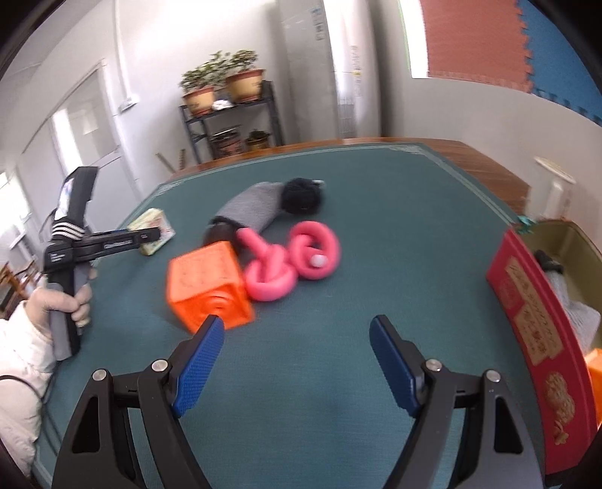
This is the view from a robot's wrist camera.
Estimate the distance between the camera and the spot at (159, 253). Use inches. Around 11.7 inches.
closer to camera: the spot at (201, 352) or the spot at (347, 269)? The spot at (201, 352).
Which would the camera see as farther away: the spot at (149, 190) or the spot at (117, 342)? The spot at (149, 190).
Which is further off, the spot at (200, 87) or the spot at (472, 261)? The spot at (200, 87).
